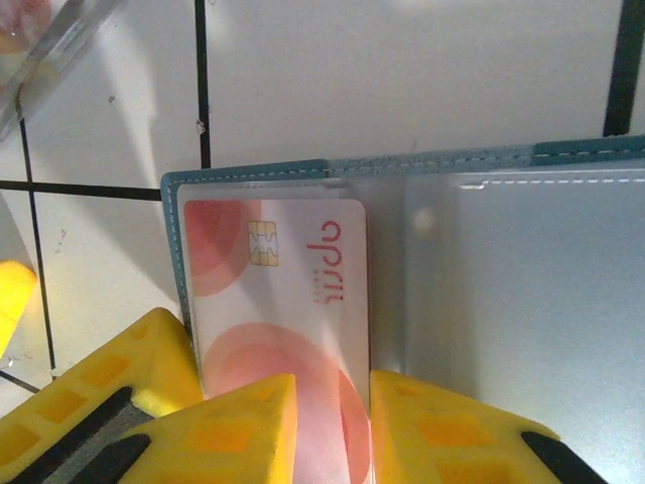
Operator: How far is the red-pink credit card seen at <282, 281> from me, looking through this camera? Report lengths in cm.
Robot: 10 centimetres.
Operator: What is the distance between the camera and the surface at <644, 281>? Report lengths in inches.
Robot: 3 inches.
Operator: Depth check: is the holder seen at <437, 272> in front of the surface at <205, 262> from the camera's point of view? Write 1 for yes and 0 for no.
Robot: 1
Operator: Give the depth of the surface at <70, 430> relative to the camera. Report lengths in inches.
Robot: 3 inches.
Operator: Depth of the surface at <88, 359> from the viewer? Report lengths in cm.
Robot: 10 centimetres.
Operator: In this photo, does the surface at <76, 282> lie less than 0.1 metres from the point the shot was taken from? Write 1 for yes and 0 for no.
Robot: 0
